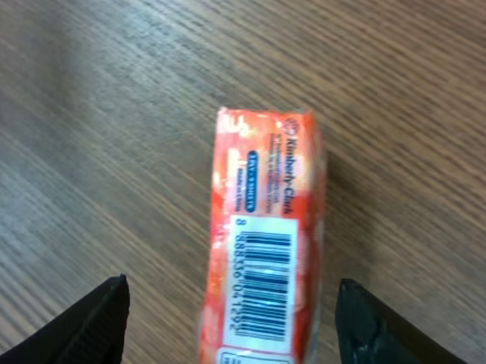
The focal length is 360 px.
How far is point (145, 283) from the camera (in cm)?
14.7
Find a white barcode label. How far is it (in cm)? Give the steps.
Position in the image: (263, 235)
Endpoints: (227, 282), (294, 286)
Size in pixels = √((294 − 227)² + (286 − 282)²) = 67 px
Real size ≈ 1.5 cm
Depth = focal length × real size ÷ size in pixels = 360 × 1.5 ÷ 67 = 8.1 cm
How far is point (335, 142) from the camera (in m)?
0.135
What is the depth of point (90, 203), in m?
0.154
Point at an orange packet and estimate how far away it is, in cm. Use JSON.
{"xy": [261, 310], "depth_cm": 8.4}
